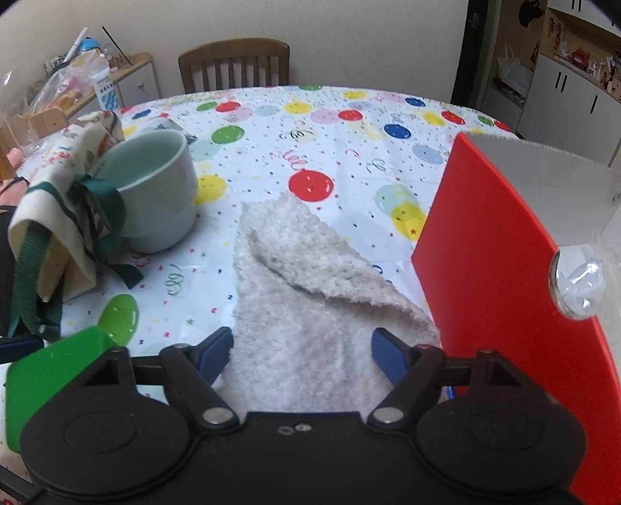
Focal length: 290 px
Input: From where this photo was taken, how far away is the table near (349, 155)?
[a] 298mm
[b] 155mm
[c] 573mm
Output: a
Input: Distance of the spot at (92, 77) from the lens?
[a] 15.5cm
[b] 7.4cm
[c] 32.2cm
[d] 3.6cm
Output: c
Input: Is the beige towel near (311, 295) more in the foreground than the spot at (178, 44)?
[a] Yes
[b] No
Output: a
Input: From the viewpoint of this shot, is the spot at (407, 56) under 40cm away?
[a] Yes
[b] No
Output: b
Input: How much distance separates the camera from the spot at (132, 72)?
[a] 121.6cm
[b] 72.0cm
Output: b
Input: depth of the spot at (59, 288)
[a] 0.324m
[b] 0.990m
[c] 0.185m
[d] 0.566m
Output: c
